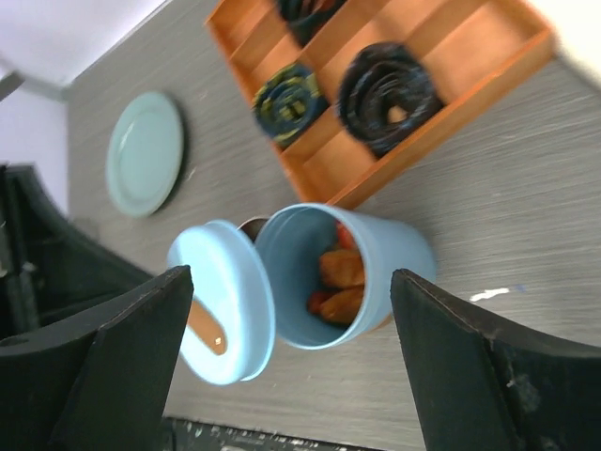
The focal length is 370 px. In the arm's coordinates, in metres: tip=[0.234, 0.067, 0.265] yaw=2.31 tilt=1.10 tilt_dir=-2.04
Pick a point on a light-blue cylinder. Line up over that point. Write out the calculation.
Light-blue cylinder: pixel (393, 254)
Where the gripper would land: (443, 271)
Gap right in the image ≈ -0.011 m
Gap up in the image ≈ 0.014 m
Image right, in the arm's axes = (cos(yaw), sin(yaw)) = (cos(2.31), sin(2.31)) = (-0.674, 0.739)
Image up, in the arm's axes = (-sin(yaw), cos(yaw)) = (-0.739, -0.674)
Move = gap right × image right + gap up × image up = -0.011 × (-0.674, 0.739) + 0.014 × (-0.739, -0.674) = (-0.003, -0.018) m
Target = tip + move = (0.234, 0.067) + (-0.003, -0.018) = (0.231, 0.049) m
Distance to move = √((-0.003)² + (-0.018)²) = 0.018 m
Lined up before moving (within 0.02 m)? 0.018 < 0.02, so yes
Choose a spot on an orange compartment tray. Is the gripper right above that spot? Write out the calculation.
Orange compartment tray: pixel (441, 57)
Where the gripper would land: (443, 271)
Gap right in the image ≈ 0.011 m
Gap up in the image ≈ 0.215 m
Image right, in the arm's axes = (cos(yaw), sin(yaw)) = (cos(2.31), sin(2.31)) = (-0.674, 0.739)
Image up, in the arm's axes = (-sin(yaw), cos(yaw)) = (-0.739, -0.674)
Move = gap right × image right + gap up × image up = 0.011 × (-0.674, 0.739) + 0.215 × (-0.739, -0.674) = (-0.166, -0.137) m
Target = tip + move = (0.234, 0.067) + (-0.166, -0.137) = (0.068, -0.070) m
Distance to move = √((-0.166)² + (-0.137)²) = 0.215 m
Lined up (within 0.02 m)? 0.215 ≥ 0.02, so no
